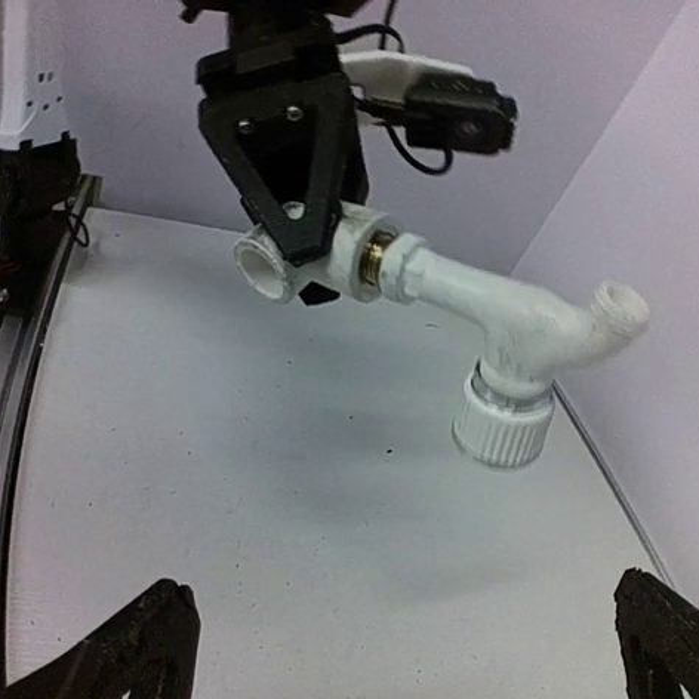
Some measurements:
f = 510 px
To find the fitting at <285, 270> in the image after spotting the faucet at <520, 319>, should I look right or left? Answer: left
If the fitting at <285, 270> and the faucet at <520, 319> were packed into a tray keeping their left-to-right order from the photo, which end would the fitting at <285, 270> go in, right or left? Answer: left
